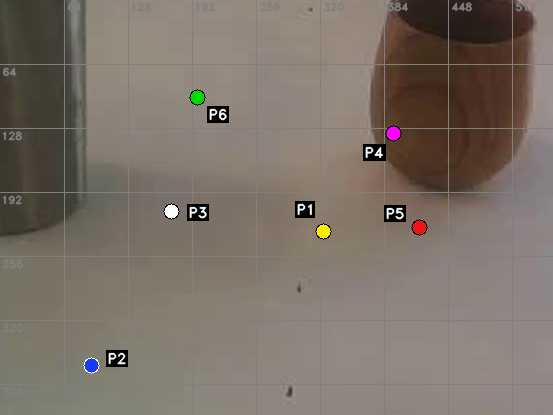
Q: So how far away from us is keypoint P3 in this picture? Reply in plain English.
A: Roughly 0.440 meters from the viewpoint.
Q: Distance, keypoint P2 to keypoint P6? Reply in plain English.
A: About 0.212 meters apart.
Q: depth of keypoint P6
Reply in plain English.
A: Depth: 0.533 meters.
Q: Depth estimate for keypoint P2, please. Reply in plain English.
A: Looks like 0.355 meters.
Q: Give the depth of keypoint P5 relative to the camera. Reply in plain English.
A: Roughly 0.438 meters from the viewpoint.
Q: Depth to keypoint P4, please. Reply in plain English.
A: Keypoint P4 sits about 0.444 meters away.
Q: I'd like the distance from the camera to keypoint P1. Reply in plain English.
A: It's 0.431 meters away.
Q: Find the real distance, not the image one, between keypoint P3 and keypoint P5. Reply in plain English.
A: Best guess: 0.109 meters.
